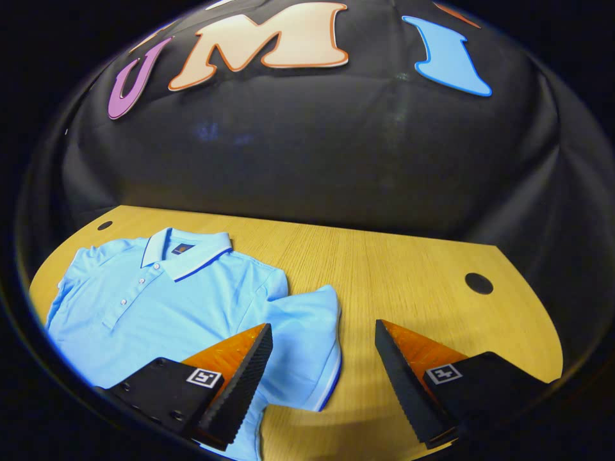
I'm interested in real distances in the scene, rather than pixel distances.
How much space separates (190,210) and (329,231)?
0.344 metres

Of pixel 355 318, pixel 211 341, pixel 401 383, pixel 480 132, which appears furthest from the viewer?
pixel 480 132

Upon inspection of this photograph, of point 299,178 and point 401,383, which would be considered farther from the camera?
point 299,178

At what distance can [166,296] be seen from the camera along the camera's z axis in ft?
0.676

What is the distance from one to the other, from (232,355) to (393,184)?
368 mm

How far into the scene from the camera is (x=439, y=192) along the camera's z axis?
33.1 centimetres

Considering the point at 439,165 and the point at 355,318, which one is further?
the point at 439,165

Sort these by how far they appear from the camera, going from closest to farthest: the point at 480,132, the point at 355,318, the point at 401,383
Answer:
the point at 401,383
the point at 355,318
the point at 480,132

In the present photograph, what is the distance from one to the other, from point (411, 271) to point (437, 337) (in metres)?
0.129

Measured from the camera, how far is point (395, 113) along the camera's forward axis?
26.8cm

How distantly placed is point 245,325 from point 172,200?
0.422m

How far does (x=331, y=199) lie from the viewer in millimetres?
380

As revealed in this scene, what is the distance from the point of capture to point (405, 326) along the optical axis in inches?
7.10

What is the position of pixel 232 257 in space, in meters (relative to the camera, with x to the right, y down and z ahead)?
(-0.118, 0.046, 0.304)

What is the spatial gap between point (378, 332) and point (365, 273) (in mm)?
142

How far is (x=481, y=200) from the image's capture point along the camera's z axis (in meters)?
0.318

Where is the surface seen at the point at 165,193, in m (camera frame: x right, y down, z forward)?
(-0.364, -0.108, 0.419)

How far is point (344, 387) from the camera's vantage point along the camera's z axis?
4.79 inches

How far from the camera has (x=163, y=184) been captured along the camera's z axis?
0.402 meters

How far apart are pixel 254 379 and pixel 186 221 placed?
433mm

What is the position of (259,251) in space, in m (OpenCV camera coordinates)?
(-0.077, 0.038, 0.316)

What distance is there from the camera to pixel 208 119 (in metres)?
0.310

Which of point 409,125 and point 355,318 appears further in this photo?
point 409,125
